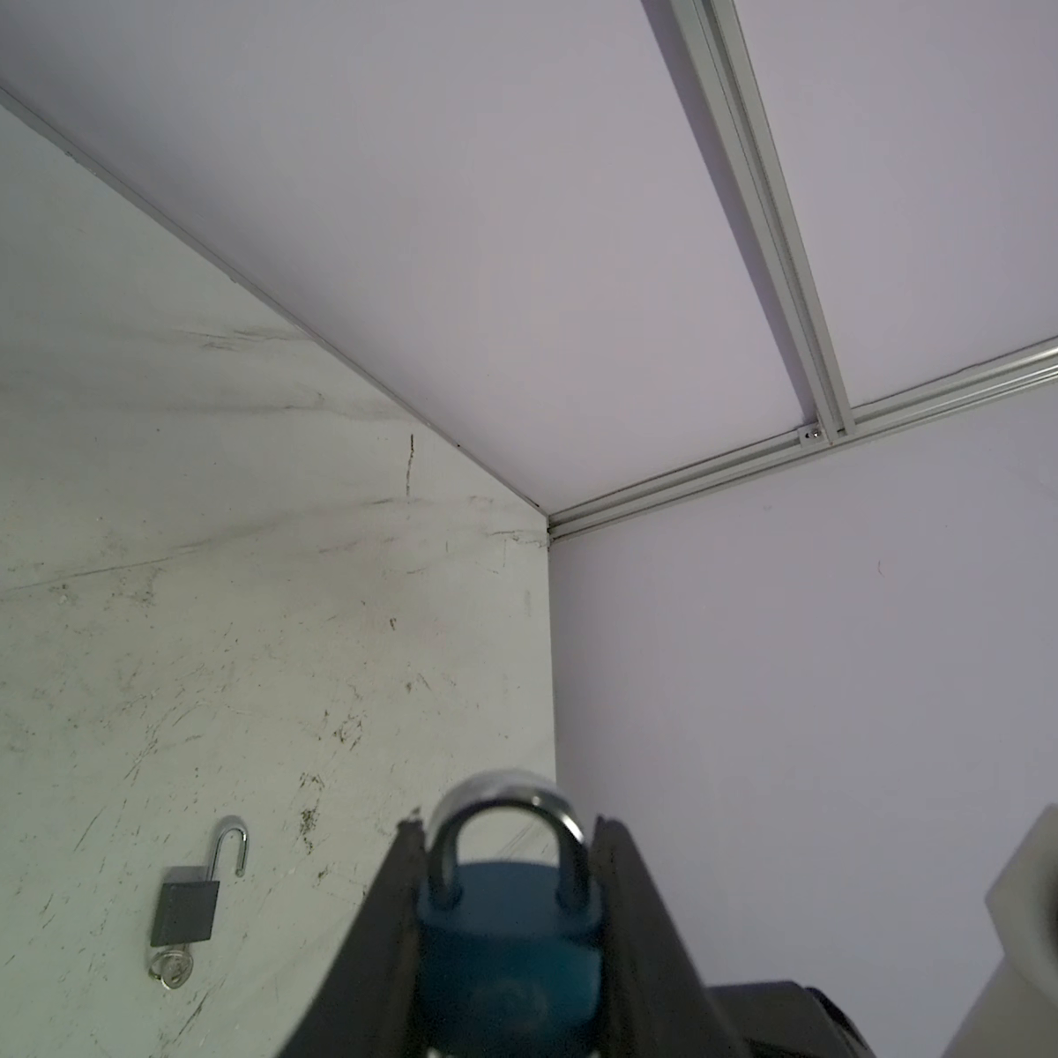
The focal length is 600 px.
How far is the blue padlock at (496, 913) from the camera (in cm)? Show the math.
Actual span ≈ 2.3 cm
Opposite edges: (418, 913), (602, 915)
Span in the image = √((602 − 418)² + (915 − 913)²) = 184 px
Distance = focal length × actual span / span in the image = 600 × 2.3 / 184 = 7.5 cm
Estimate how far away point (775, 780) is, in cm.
64.0
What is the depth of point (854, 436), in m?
0.686
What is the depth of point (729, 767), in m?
0.669
